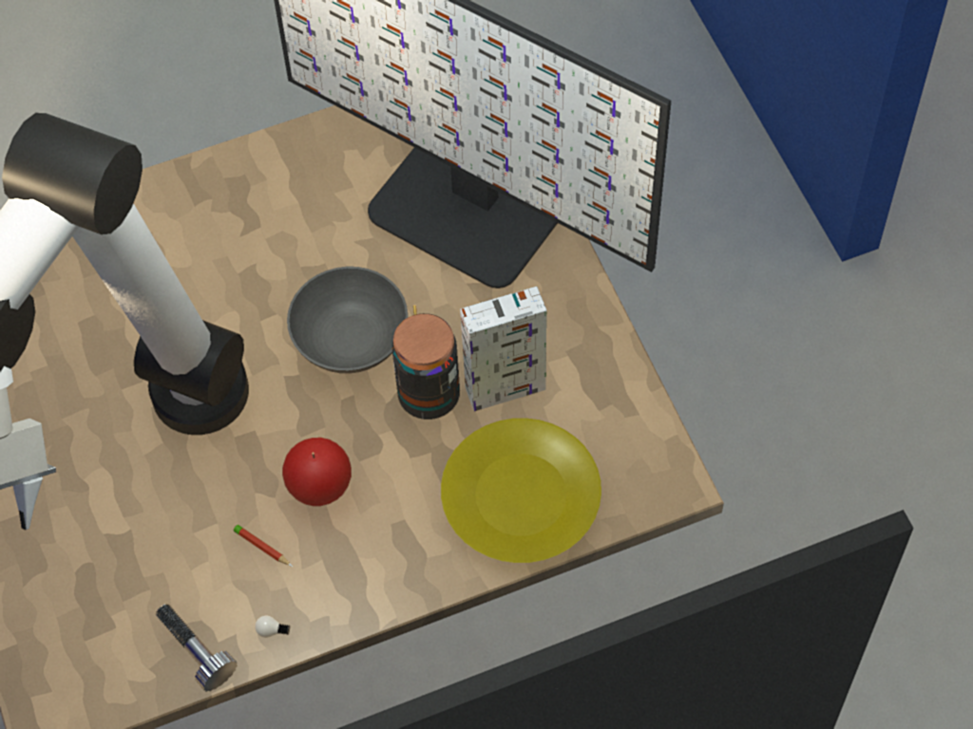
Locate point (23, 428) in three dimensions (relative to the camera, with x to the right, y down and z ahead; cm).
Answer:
(-46.8, 6.5, 200.8)

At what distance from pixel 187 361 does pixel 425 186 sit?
1.472 feet

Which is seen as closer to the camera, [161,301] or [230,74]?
[161,301]

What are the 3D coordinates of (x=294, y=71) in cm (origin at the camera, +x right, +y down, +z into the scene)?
(-24.5, -37.3, 252.7)

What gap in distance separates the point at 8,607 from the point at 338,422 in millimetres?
443

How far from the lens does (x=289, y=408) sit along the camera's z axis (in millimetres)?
2418

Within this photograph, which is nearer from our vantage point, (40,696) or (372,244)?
(40,696)

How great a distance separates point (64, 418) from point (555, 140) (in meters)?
0.689

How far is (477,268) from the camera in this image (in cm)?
249.9

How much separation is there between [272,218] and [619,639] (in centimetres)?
100.1

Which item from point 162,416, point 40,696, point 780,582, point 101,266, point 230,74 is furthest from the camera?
point 230,74

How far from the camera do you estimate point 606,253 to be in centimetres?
355.3

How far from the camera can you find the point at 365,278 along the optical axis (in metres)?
2.465

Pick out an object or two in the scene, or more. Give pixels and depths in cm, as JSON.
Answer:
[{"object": "jar", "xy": [426, 366], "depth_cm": 229.3}, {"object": "pencil", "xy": [260, 545], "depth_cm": 231.9}]

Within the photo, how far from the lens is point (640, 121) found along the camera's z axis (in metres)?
2.163

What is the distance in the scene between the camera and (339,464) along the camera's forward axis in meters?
2.307

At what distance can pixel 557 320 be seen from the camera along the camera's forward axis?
2.471 m

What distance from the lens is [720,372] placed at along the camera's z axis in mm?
3429
